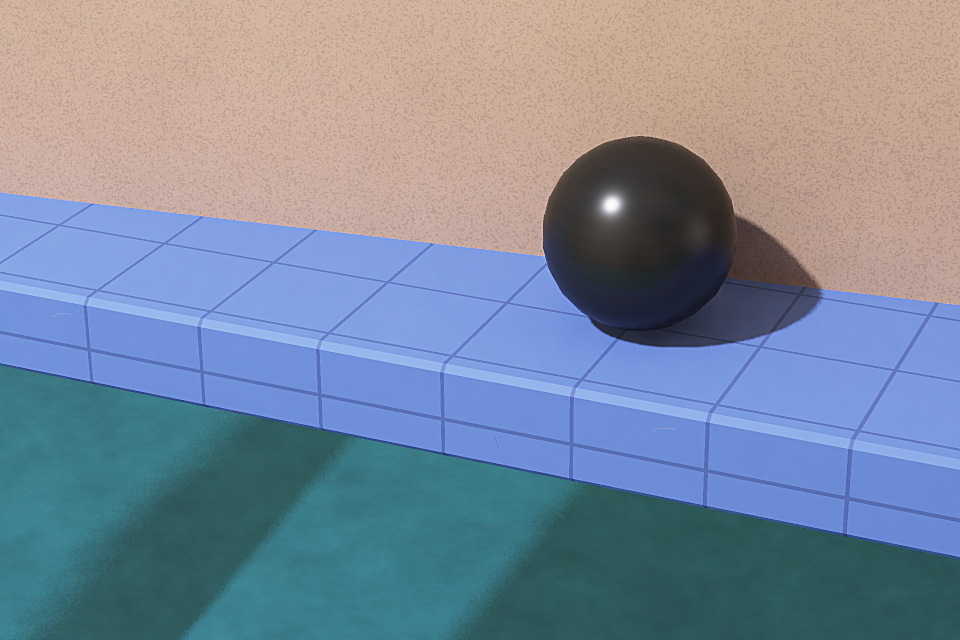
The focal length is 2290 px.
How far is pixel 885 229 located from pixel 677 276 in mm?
80

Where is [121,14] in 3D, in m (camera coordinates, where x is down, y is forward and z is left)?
(-0.098, 0.738, 0.115)

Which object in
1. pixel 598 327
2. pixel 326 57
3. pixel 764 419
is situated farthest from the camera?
pixel 326 57

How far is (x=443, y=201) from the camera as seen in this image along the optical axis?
73.0cm

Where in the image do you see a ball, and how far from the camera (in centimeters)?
[639,233], 64.1 centimeters

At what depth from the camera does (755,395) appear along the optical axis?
25.07 inches

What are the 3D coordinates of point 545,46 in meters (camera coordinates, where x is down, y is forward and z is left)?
(-0.083, 0.697, -0.020)

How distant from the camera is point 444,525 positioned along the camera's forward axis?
202.9 centimetres

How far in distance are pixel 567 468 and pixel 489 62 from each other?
134 mm

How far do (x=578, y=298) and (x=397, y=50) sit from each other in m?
0.109

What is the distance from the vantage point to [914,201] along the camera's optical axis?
681 mm

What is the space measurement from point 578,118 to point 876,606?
4.170ft

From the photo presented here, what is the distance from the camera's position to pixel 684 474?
2.088 ft

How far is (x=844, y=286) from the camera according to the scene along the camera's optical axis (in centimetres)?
69.9

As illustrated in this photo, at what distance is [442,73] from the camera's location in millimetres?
711

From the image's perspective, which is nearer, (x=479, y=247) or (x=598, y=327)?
(x=598, y=327)

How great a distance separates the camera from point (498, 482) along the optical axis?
6.888 ft

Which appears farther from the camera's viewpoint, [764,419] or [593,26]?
[593,26]
